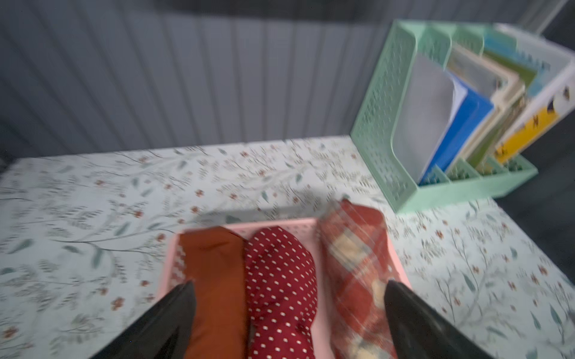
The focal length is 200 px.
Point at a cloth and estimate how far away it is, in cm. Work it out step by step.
Location: (280, 266)
Edges: (246, 294), (317, 291)
Size in the image = sqrt((317 - 246)^2 + (294 - 291)^2) = 71 px
Physical size: about 10.5 cm
Depth = focal length * physical size / size in the image = 200 * 10.5 / 71 = 29.6 cm
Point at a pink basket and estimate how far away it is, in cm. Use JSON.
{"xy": [302, 227], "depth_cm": 34.7}
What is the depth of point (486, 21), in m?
0.459
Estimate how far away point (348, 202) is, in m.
0.310
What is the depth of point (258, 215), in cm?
42.6
